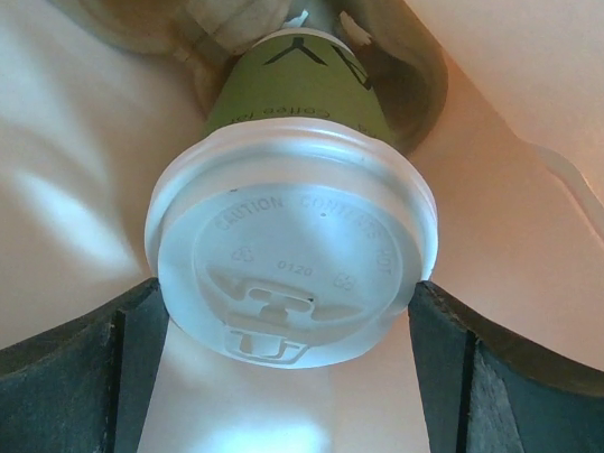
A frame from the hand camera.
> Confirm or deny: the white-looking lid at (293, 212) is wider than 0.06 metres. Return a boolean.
True
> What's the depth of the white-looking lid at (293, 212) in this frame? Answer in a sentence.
In camera coordinates, the white-looking lid at (293, 212) has a depth of 11.9 centimetres.
